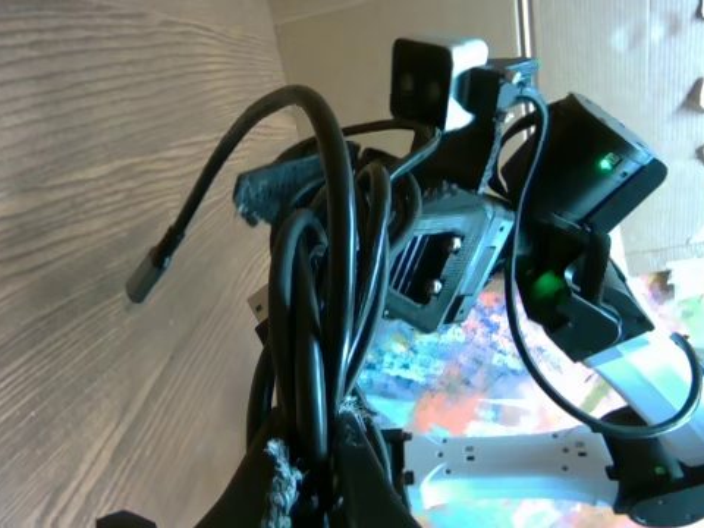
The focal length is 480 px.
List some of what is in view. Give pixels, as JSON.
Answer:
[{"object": "dark plug", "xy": [151, 275]}, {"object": "bundled strands", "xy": [320, 279]}]

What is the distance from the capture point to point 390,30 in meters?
0.86

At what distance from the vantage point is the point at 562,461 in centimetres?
46.2

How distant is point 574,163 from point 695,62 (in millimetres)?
795

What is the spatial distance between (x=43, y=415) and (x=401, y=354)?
3.026 feet

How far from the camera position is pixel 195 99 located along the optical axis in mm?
510

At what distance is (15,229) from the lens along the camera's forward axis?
0.26 m

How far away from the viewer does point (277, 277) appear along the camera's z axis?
0.10 m

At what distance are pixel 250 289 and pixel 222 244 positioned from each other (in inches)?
3.35

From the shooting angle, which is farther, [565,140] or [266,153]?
[266,153]

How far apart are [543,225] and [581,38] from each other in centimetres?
71.7

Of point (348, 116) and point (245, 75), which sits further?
point (348, 116)

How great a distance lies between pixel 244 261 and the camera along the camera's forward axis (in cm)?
58.1

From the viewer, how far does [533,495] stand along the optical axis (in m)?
0.46

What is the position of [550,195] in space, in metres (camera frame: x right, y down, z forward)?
(0.114, -0.040, 0.283)

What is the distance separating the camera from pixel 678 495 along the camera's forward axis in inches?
16.50

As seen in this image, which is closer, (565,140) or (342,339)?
(342,339)

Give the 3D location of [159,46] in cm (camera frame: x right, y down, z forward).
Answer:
(-18.8, -21.2, 45.0)
